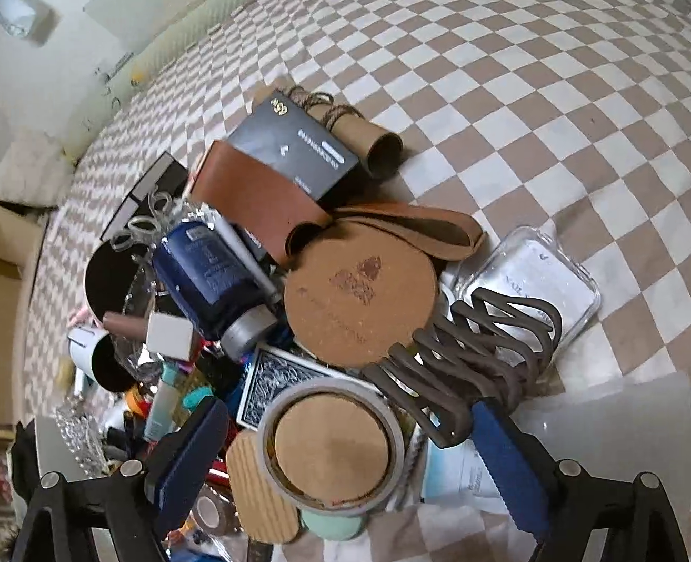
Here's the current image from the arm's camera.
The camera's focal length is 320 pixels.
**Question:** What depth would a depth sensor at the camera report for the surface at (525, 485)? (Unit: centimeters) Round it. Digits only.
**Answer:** 6

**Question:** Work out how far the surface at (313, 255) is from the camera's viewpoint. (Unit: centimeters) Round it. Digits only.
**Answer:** 21

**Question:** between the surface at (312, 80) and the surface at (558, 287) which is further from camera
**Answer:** surface at (312, 80)

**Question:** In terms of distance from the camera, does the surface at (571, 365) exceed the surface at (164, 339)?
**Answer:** No.

